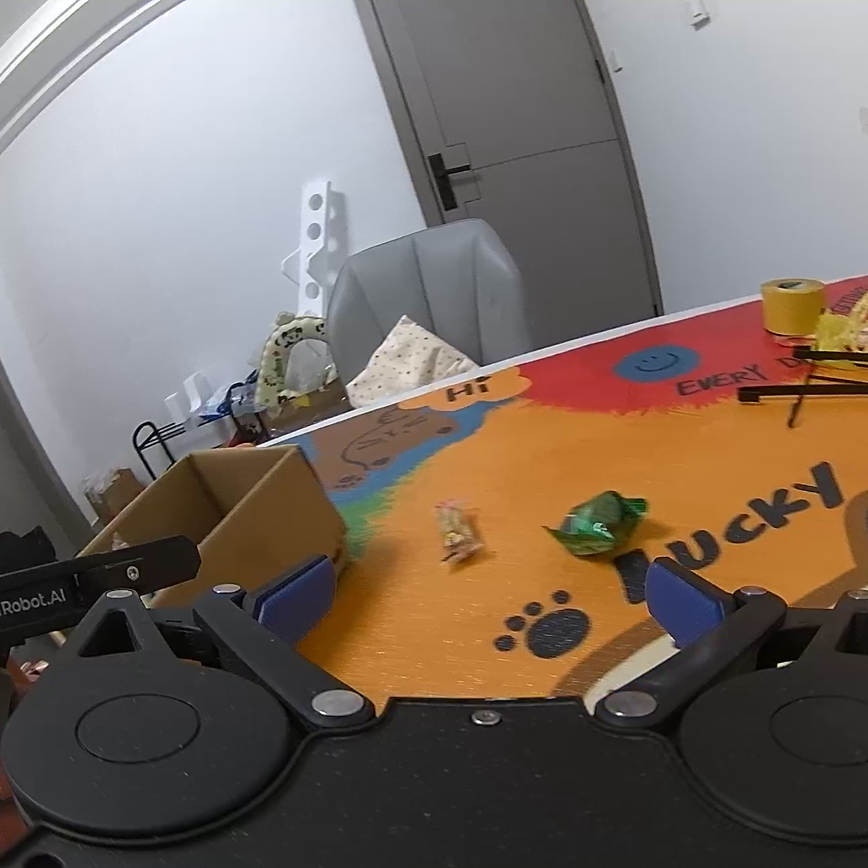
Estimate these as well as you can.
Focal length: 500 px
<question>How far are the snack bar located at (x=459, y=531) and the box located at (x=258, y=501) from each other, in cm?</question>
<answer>About 13.5 cm.</answer>
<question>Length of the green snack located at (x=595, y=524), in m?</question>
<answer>About 0.058 m.</answer>
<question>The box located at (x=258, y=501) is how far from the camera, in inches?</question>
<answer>About 11.0 in.</answer>
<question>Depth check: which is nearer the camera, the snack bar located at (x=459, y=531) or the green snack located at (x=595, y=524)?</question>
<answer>The green snack.</answer>
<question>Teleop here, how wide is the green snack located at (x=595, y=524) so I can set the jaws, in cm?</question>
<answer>About 3.2 cm.</answer>
